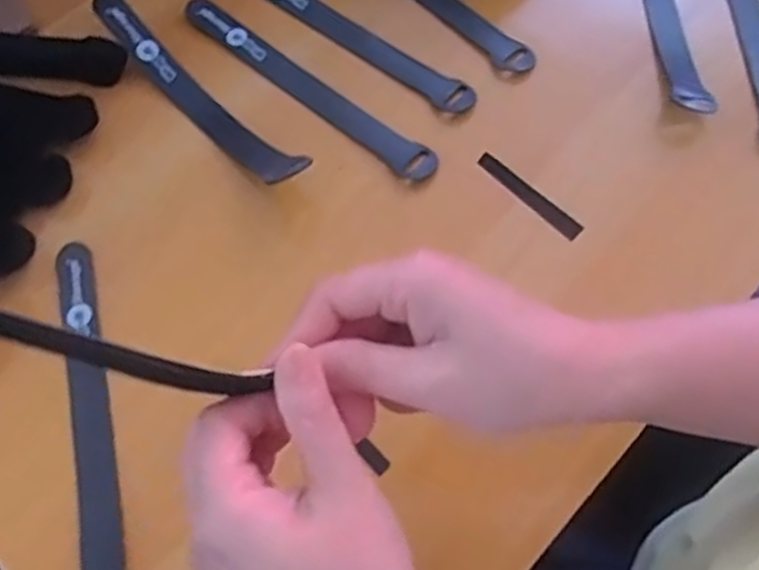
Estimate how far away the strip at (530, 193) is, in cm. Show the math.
Endpoints: (479, 157), (579, 235)
Physical span ≈ 7.1 cm
Span in the image = √((579 − 479)² + (235 − 157)²) = 127 px
Focal length ≈ 780 px
Distance = focal length × physical span ÷ span in the image = 780 × 7.1 ÷ 127 = 43.6 cm
